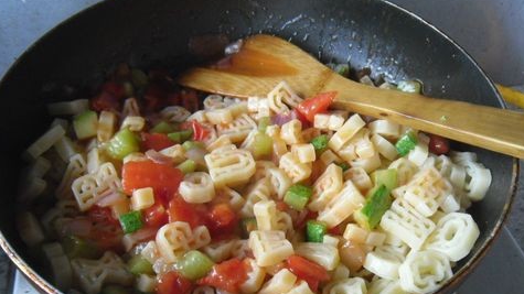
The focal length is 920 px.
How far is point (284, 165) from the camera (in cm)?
45.3
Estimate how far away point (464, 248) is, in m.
0.410
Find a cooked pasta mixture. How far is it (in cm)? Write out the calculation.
Pixel: (243, 210)
Endpoints: (18, 197), (474, 224)
Span in the image = √((474 − 18)² + (224 − 197)²) = 457 px
Actual span ≈ 21.9 cm
Depth = focal length × actual span ÷ span in the image = 920 × 21.9 ÷ 457 = 44.1 cm
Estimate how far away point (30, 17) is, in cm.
51.5
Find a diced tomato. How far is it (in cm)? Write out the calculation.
Pixel: (151, 177)
Endpoints: (123, 173), (179, 183)
Span in the image = √((179 − 123)² + (183 − 173)²) = 57 px
Actual span ≈ 2.8 cm
Depth = focal length × actual span ÷ span in the image = 920 × 2.8 ÷ 57 = 45.2 cm
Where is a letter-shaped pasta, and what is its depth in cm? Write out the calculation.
Pixel: (100, 272)
Endpoints: (74, 274), (129, 272)
Span in the image = √((129 − 74)² + (274 − 272)²) = 55 px
Actual span ≈ 2.5 cm
Depth = focal length × actual span ÷ span in the image = 920 × 2.5 ÷ 55 = 41.8 cm
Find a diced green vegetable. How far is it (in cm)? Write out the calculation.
Pixel: (376, 206)
Endpoints: (367, 228), (384, 185)
Span in the image = √((384 − 367)² + (228 − 185)²) = 46 px
Actual span ≈ 2.2 cm
Depth = focal length × actual span ÷ span in the image = 920 × 2.2 ÷ 46 = 44.0 cm
